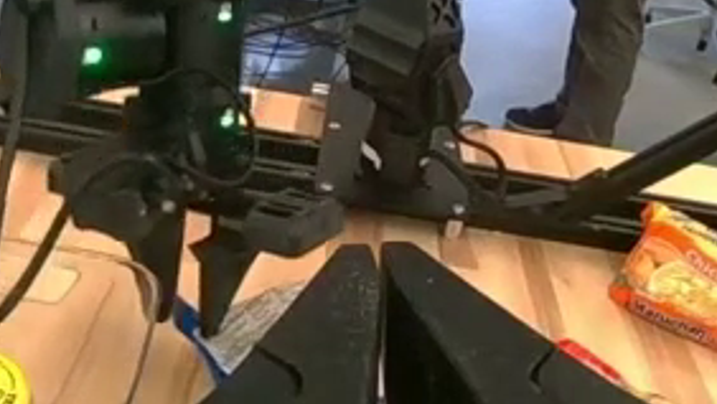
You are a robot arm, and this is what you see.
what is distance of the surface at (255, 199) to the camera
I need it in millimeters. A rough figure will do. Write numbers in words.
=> Four hundred forty-five millimetres.
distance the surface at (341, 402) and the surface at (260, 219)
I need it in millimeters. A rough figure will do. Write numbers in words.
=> Three hundred sixty-three millimetres.
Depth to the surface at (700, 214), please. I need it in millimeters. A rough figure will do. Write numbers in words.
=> Seven hundred thirty-three millimetres.
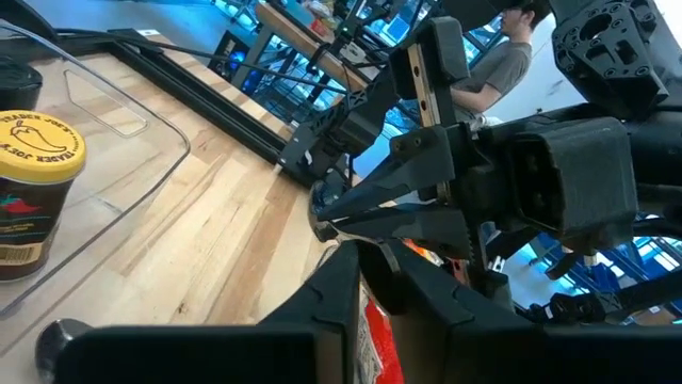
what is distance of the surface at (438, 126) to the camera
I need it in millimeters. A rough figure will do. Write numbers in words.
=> One hundred eighty-four millimetres.
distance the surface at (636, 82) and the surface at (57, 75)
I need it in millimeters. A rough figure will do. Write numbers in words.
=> Five hundred sixty-eight millimetres.
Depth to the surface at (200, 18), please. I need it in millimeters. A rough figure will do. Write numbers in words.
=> Three thousand five hundred seventy-six millimetres.
